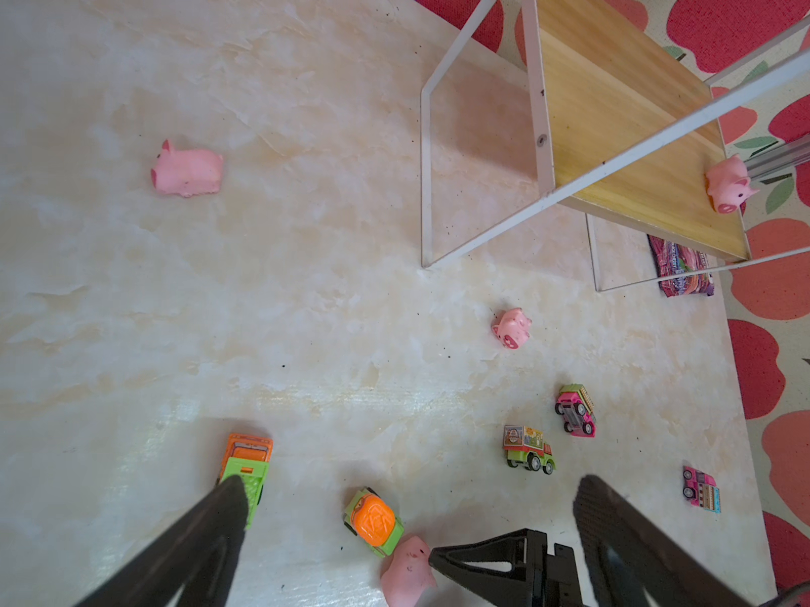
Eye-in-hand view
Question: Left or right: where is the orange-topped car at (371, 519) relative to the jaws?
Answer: From what I can see, left.

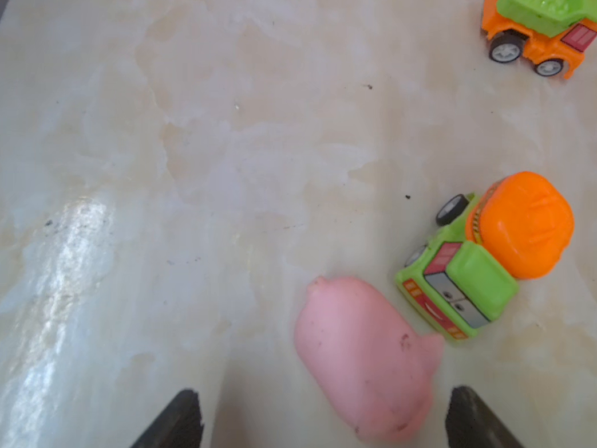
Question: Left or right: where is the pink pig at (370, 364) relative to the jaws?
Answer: From what I can see, right.

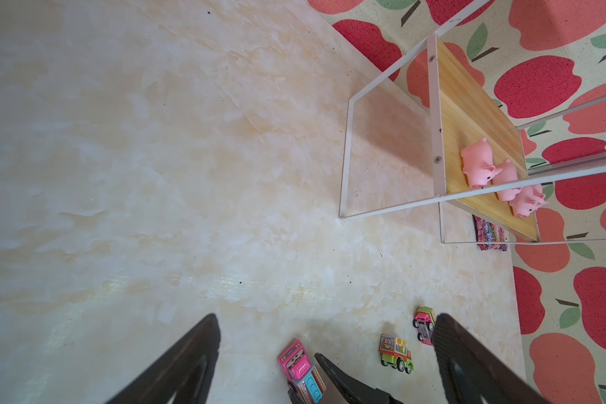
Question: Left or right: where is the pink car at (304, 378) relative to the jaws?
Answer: From what I can see, left.

